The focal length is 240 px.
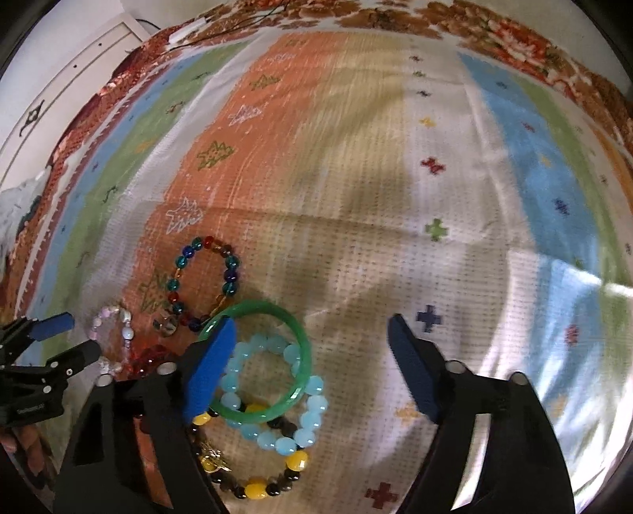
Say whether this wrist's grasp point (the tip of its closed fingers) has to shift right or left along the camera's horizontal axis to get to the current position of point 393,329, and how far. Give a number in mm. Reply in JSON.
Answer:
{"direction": "right", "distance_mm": 33}

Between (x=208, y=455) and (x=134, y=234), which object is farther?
(x=134, y=234)

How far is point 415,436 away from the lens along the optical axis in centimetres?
10.1

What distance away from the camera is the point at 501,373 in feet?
0.338

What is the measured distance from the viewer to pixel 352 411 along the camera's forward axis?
11.4cm

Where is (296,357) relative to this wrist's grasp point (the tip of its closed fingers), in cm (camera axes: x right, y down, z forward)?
(-1.2, 1.9, 0.0)

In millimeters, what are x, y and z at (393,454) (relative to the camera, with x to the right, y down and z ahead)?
(44, 110, 99)

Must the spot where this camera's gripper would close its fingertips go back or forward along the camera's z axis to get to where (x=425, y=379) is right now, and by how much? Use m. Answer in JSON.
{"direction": "back", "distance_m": 0.059}

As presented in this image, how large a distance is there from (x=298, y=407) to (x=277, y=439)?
2.3cm

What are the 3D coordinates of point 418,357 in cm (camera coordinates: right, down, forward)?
(3.7, 3.6, 7.7)

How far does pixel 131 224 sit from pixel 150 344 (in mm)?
120

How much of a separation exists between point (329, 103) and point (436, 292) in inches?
7.71

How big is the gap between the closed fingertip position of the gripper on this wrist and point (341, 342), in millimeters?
16

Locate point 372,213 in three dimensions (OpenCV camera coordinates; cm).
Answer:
(3.7, -3.0, 15.3)

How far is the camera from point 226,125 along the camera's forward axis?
21.5 cm

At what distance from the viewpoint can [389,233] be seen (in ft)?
0.480

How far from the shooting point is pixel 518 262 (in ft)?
0.402

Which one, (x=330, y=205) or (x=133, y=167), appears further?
(x=133, y=167)

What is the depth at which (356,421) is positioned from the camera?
0.364 feet

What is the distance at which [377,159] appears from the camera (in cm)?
16.9

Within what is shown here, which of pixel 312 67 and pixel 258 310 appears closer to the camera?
pixel 258 310

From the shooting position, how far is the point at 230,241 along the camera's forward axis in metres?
0.162

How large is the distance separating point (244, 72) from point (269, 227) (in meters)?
0.275

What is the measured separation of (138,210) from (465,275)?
0.278m

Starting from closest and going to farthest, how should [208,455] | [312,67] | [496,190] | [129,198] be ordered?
[208,455] → [496,190] → [129,198] → [312,67]

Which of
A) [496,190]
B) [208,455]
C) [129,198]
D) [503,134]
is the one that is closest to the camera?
[208,455]

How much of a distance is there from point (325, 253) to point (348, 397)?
0.086 m
